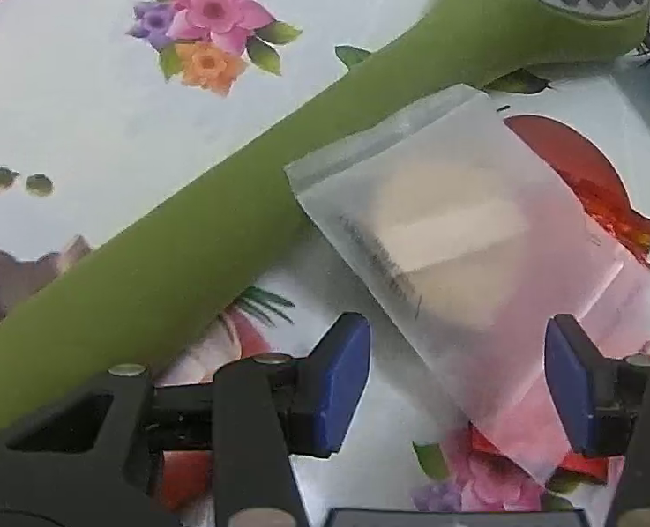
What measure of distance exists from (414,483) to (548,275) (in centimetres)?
7.4

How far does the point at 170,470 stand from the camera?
0.504 feet

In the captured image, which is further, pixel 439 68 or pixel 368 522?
pixel 439 68

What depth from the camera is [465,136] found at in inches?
7.61

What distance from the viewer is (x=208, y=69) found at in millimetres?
214

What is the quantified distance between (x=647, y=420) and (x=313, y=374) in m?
0.05

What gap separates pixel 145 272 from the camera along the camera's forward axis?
0.15 m

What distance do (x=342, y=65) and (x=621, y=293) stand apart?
0.13 meters

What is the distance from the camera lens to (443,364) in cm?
18.1

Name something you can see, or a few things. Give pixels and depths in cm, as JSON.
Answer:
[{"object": "flowered tablecloth", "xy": [108, 117], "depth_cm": 19.4}, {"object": "translucent zip bag", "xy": [452, 241], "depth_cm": 18.2}]

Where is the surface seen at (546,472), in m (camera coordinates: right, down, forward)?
(0.063, 0.064, 0.183)

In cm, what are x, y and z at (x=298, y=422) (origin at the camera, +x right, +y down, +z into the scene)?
(-0.5, 2.5, 10.1)

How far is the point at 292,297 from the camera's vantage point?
0.623 feet

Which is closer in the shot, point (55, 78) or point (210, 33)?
point (55, 78)

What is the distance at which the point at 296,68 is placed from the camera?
0.743 feet

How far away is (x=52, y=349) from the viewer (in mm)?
137

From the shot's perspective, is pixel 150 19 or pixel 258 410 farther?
pixel 150 19
